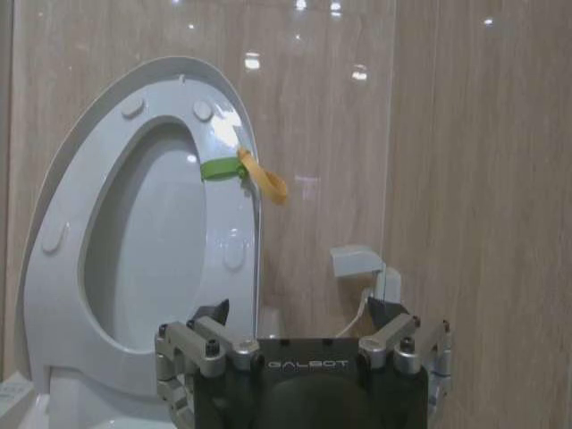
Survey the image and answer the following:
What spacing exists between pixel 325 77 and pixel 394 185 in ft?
0.99

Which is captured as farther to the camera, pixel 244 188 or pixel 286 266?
pixel 286 266

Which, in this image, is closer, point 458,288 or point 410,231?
point 458,288

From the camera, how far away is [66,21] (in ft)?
2.65

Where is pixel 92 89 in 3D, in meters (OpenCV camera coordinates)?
(-0.554, -0.272, 0.804)

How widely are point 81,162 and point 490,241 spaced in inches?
26.75

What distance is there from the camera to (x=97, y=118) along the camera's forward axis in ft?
1.85

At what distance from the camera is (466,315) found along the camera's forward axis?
1.352 ft

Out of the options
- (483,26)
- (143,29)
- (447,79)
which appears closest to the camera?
(483,26)

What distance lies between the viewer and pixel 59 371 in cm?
46.0

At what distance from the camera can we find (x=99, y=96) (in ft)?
1.85

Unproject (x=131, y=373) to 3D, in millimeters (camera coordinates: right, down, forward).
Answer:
(-236, 174, 428)

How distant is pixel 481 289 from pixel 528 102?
0.599 ft

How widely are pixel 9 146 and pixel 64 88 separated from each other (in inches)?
7.58

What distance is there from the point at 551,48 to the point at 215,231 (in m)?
0.46

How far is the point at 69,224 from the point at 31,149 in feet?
1.63

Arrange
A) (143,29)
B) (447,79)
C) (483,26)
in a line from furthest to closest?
(143,29) > (447,79) > (483,26)

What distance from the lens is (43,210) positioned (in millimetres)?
524

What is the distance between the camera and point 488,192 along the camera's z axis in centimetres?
38.8

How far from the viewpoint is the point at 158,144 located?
0.55 meters

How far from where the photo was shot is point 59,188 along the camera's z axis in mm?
522

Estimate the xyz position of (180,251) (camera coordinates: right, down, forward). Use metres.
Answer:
(-0.190, 0.044, 0.505)
